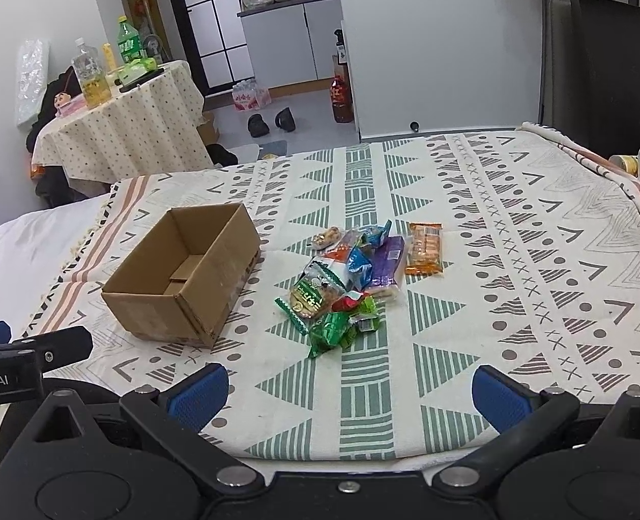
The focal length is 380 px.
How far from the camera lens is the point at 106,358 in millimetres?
487

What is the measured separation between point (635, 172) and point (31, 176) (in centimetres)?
228.4

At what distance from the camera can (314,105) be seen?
8.075 feet

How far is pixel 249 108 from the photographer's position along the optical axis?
263.4 cm

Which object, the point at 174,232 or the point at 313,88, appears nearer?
the point at 174,232

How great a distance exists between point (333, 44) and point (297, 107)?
1.963 feet

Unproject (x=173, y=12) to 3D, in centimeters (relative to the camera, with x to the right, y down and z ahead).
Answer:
(-137.0, -224.1, 271.5)

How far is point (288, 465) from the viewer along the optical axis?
34.1 cm

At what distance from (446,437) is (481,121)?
1.74 m

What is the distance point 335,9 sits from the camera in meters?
2.32

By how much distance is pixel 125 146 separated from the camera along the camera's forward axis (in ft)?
3.23

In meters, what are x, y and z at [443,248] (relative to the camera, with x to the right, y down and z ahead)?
(0.179, -0.018, 0.533)

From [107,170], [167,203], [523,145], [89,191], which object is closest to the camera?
[523,145]

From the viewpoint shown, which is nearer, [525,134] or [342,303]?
[342,303]

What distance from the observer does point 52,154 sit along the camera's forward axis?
937mm

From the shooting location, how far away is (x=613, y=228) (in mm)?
453

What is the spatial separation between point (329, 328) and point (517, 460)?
359 millimetres

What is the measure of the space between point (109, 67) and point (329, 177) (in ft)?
3.66

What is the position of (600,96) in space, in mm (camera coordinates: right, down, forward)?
(608, -374, 611)

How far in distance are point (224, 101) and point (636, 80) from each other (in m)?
3.10

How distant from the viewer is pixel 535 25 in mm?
1283

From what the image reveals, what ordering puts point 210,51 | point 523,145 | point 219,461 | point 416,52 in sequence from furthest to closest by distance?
1. point 210,51
2. point 416,52
3. point 523,145
4. point 219,461

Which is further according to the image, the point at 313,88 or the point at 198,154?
the point at 313,88
